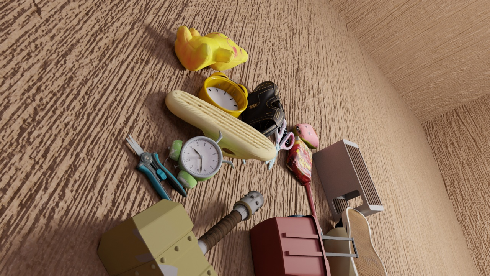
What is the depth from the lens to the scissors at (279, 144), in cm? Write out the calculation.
Edge pixels: (285, 119), (269, 170)
Real size across the line of sight ≈ 14.2 cm
Apparent size = √((285 - 269)² + (170 - 119)²) = 53 px
Focal length ≈ 350 px
Distance from the camera = focal length · real size / apparent size = 350 · 14.2 / 53 = 93.8 cm
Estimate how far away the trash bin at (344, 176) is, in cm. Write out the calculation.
Edge pixels: (340, 140), (366, 216)
Real size across the line of sight ≈ 25.3 cm
Apparent size = √((366 - 340)² + (216 - 140)²) = 80 px
Distance from the camera = focal length · real size / apparent size = 350 · 25.3 / 80 = 110.7 cm
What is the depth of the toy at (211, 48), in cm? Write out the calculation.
Edge pixels: (174, 44), (248, 58)
Real size across the line of sight ≈ 18.4 cm
Apparent size = √((248 - 174)² + (58 - 44)²) = 75 px
Distance from the camera = focal length · real size / apparent size = 350 · 18.4 / 75 = 85.9 cm
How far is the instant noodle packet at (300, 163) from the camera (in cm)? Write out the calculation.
Edge pixels: (295, 136), (303, 184)
Real size across the line of sight ≈ 14.2 cm
Apparent size = √((303 - 295)² + (184 - 136)²) = 49 px
Distance from the camera = focal length · real size / apparent size = 350 · 14.2 / 49 = 101.4 cm
